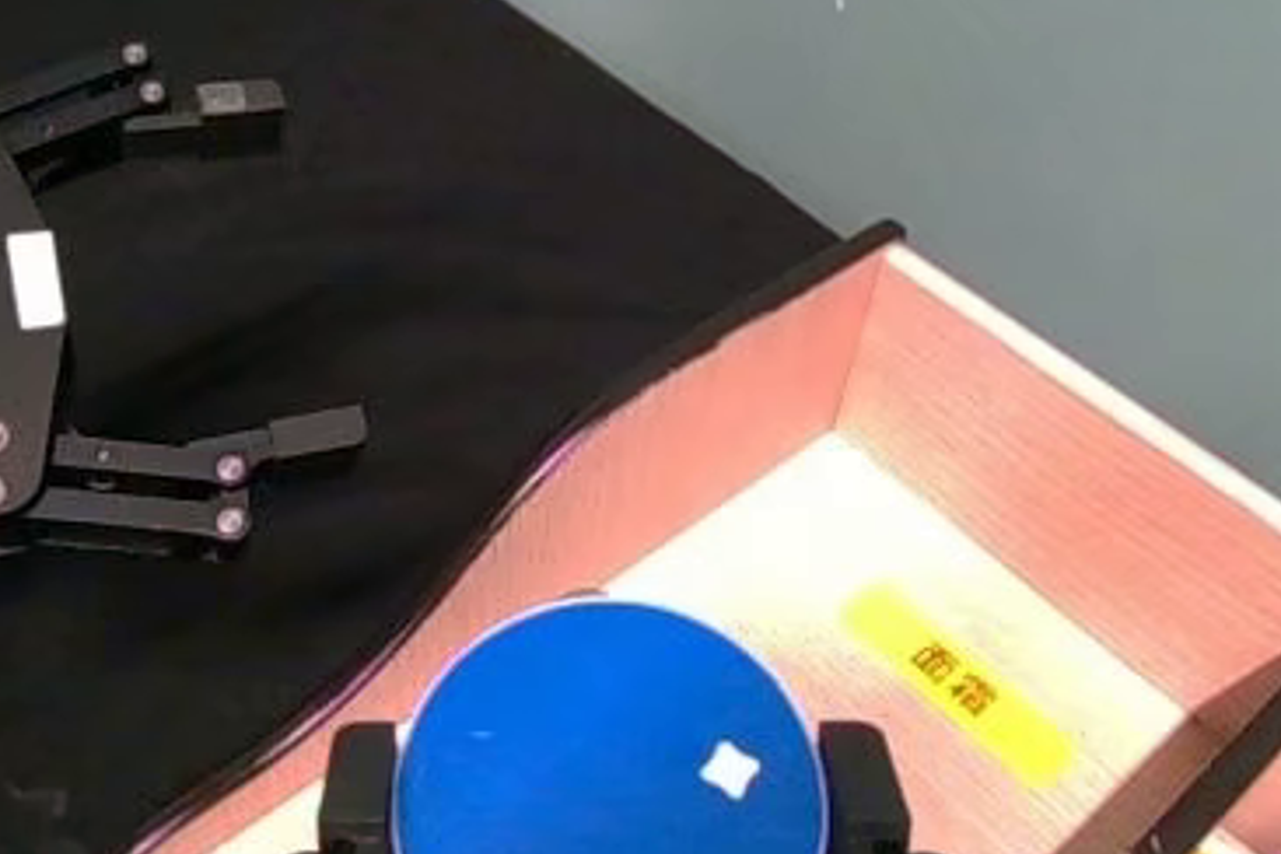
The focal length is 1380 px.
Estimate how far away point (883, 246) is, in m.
0.274
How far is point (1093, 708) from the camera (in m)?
0.263
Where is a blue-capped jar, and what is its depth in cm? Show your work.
Pixel: (610, 817)
Opposite edges: (397, 812), (824, 812)
Apparent size = 824 - 397 = 427 px
Actual size ≈ 4.6 cm
Depth = focal length × actual size / apparent size = 1380 × 4.6 / 427 = 14.9 cm
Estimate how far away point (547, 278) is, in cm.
47.2
